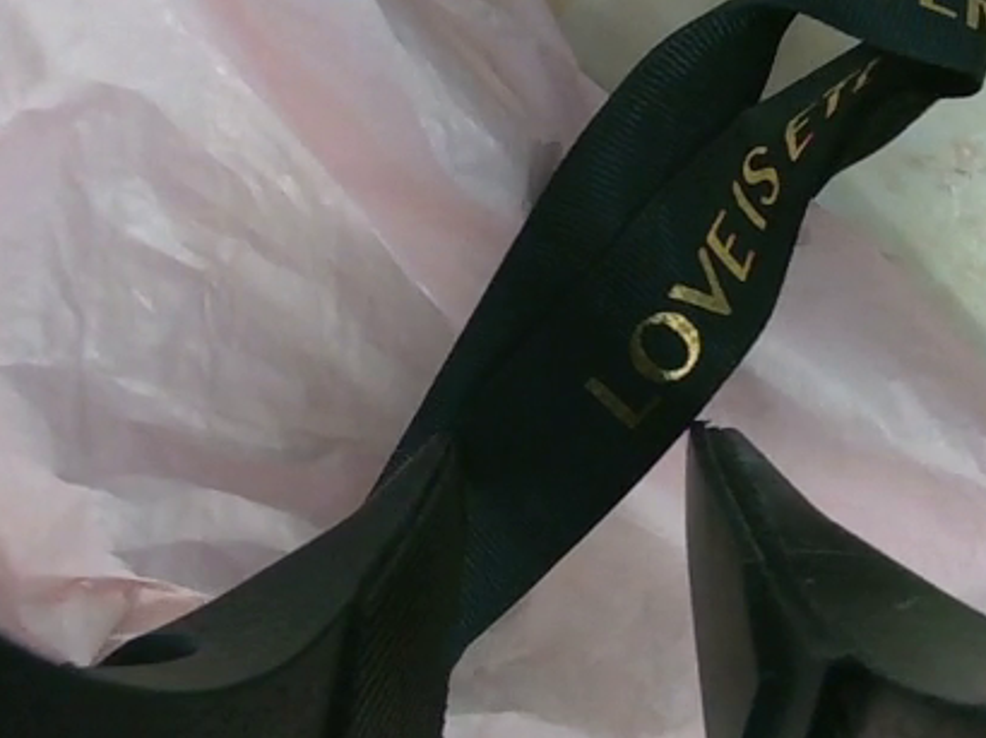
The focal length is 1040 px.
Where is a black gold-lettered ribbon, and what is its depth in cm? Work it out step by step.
Location: (616, 325)
Opposite edges: (633, 72), (801, 216)
Apparent span = √((801 - 633)² + (216 - 72)²) = 221 px
True span ≈ 3.0 cm
Depth = focal length · true span / apparent span = 1040 · 3.0 / 221 = 14.1 cm
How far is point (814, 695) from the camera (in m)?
0.071
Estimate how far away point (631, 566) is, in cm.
18.6
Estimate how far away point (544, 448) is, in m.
0.142
